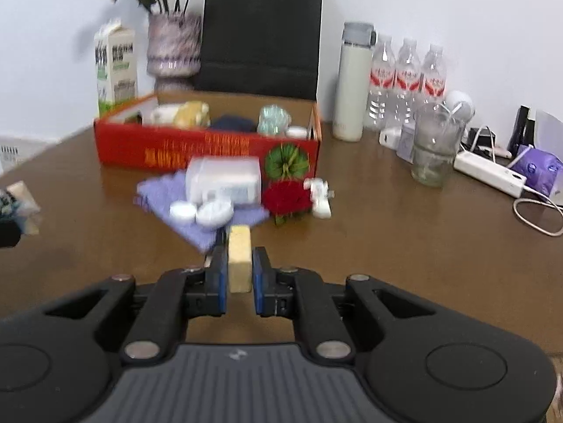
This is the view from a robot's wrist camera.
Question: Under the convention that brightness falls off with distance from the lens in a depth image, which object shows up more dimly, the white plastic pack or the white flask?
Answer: the white flask

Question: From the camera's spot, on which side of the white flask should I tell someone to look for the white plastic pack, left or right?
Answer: left

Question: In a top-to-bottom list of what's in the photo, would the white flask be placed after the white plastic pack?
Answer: no

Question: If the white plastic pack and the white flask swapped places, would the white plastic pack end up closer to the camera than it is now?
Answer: no

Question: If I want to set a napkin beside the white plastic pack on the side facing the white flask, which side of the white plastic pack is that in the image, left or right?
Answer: right

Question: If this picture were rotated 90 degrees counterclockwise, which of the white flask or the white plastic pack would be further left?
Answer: the white flask

